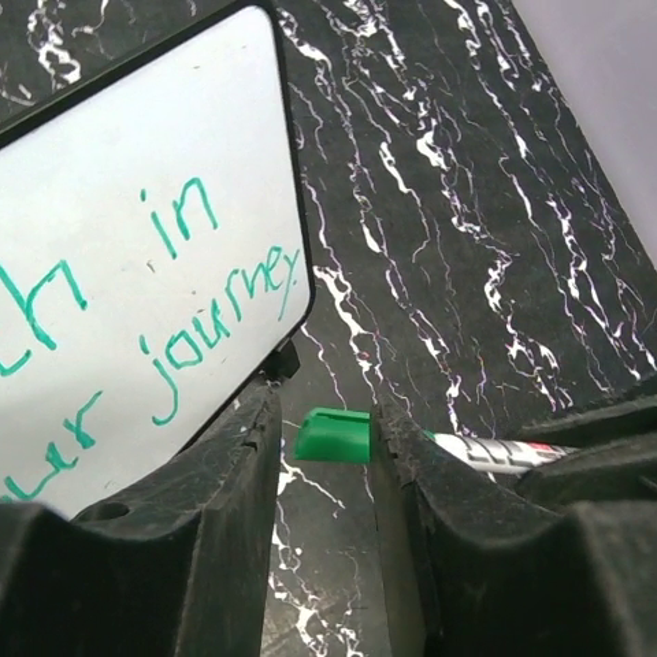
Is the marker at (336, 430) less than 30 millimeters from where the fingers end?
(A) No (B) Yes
(B) Yes
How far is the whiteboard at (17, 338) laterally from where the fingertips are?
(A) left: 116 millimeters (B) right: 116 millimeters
(A) left: 116 millimeters
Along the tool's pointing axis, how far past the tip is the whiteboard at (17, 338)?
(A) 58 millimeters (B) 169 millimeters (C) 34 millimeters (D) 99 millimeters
(A) 58 millimeters
